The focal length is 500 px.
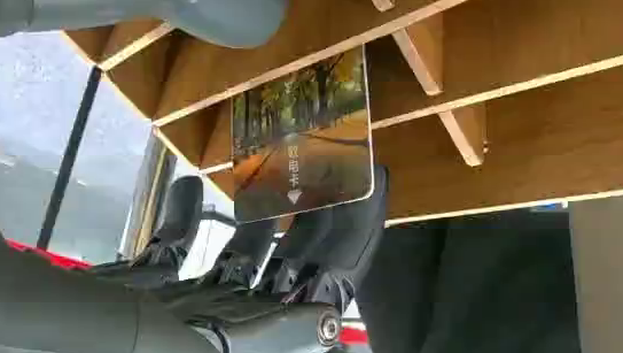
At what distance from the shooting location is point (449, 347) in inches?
26.97

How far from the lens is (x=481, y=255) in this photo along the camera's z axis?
2.339 feet

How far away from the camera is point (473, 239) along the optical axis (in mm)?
730

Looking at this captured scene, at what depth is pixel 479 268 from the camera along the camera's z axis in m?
0.71

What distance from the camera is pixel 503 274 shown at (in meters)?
0.69
